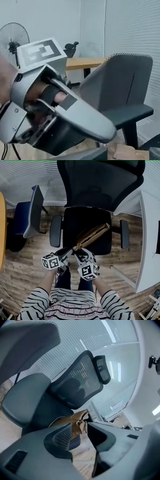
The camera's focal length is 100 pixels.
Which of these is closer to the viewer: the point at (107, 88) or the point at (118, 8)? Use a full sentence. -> In the comparison between the point at (107, 88) and the point at (118, 8), the closer to the camera is the point at (107, 88).
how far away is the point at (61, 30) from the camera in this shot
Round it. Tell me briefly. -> The point at (61, 30) is at a depth of 226 cm.
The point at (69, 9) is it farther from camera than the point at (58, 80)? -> yes
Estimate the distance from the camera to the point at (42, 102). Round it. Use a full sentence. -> From where the picture was taken, the point at (42, 102) is about 14 cm away.
